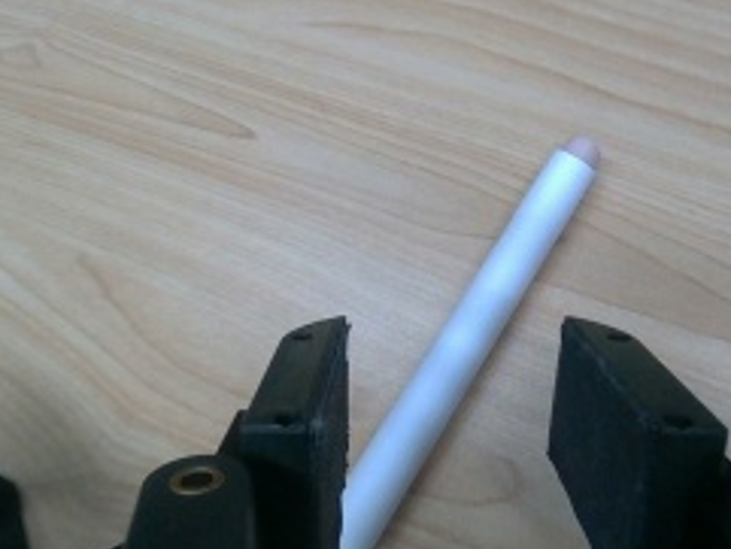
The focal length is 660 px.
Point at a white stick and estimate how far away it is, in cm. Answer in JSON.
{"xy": [398, 447], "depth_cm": 14.5}
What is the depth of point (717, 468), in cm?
7.3
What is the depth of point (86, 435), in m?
0.169
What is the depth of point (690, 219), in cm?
16.7
